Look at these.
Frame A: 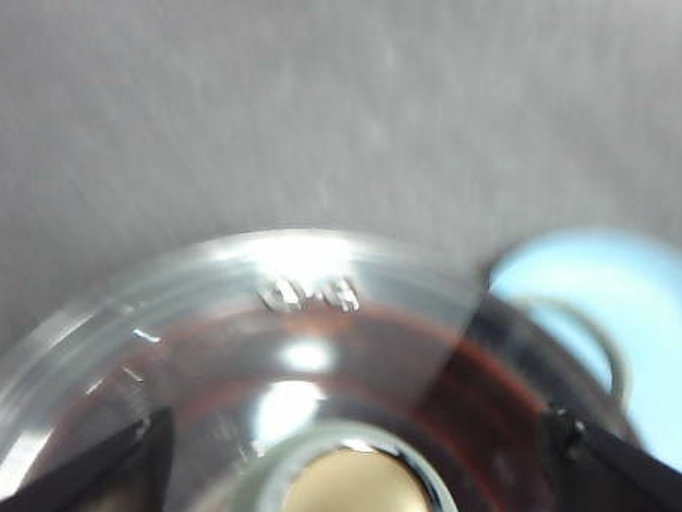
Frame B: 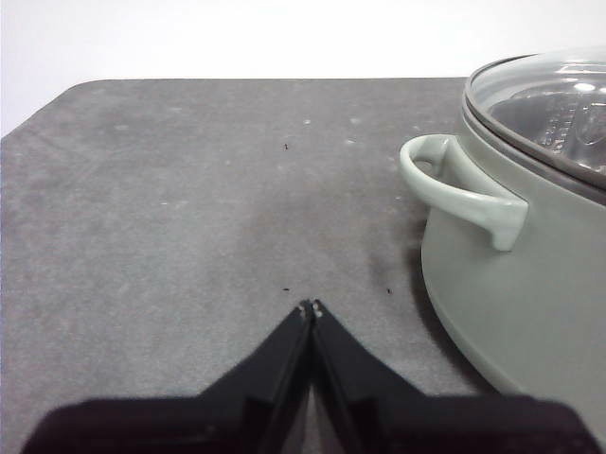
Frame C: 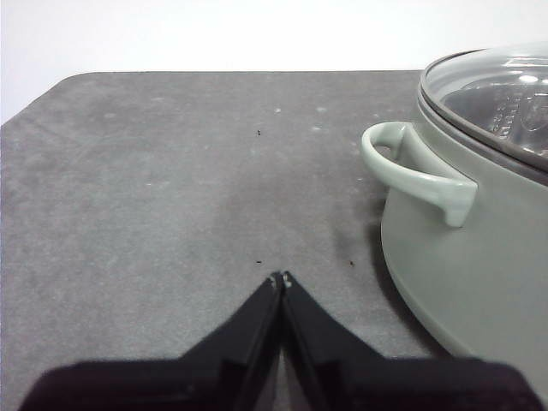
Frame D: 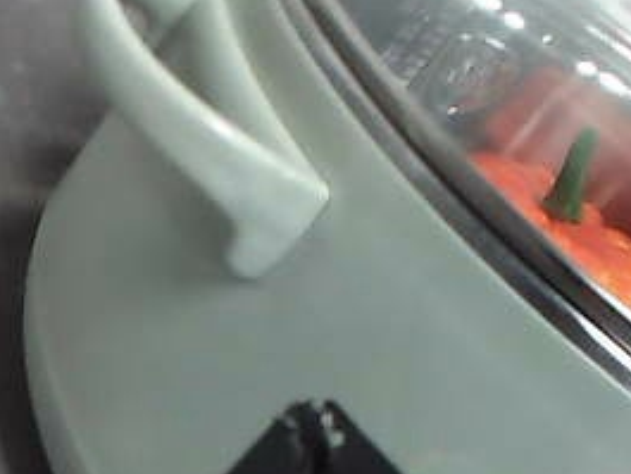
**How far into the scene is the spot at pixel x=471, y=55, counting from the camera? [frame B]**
Around 74.8 cm.

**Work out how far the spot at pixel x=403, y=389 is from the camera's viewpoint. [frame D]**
Around 19.2 cm.

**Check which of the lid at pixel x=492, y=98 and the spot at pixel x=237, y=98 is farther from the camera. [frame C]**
The spot at pixel x=237, y=98.

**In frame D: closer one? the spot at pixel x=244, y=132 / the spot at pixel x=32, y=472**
The spot at pixel x=244, y=132.

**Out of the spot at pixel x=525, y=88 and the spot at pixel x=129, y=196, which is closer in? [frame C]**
The spot at pixel x=525, y=88.

